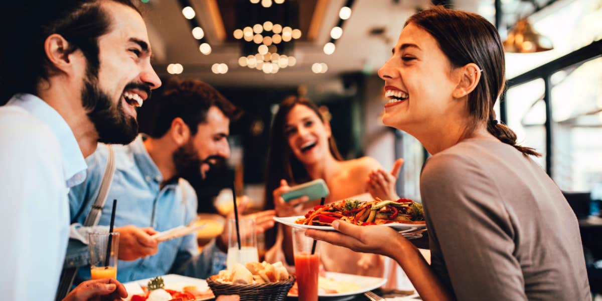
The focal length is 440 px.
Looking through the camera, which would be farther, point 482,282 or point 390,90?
point 390,90

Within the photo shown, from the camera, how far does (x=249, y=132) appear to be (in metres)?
12.7

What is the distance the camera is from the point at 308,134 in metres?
3.25

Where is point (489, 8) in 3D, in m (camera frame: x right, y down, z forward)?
(2.84, -2.13, 6.56)

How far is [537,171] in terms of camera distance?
1.22m

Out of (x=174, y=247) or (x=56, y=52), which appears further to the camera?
(x=174, y=247)

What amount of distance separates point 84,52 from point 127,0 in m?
0.25

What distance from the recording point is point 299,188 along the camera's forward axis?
95.5 inches

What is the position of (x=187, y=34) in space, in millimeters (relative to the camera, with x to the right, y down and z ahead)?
(-2070, -2112, 7980)

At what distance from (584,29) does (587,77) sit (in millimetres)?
436

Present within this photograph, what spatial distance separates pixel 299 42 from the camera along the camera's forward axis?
827 centimetres

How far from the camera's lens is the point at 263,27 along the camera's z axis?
5.86 meters

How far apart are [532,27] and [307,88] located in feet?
28.7

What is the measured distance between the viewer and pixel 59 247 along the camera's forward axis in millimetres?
1067

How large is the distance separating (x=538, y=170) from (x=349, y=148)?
11083 mm

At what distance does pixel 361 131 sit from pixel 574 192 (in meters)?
7.61

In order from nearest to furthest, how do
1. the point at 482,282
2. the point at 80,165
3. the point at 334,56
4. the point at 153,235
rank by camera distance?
the point at 482,282 → the point at 80,165 → the point at 153,235 → the point at 334,56

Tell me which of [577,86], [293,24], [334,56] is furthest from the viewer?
[334,56]

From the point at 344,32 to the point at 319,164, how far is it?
507 centimetres

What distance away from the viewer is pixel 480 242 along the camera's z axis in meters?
1.02

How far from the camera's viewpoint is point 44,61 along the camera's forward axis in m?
1.14

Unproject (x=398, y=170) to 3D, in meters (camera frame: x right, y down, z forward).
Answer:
(0.58, 0.12, 2.59)

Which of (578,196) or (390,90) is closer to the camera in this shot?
(390,90)
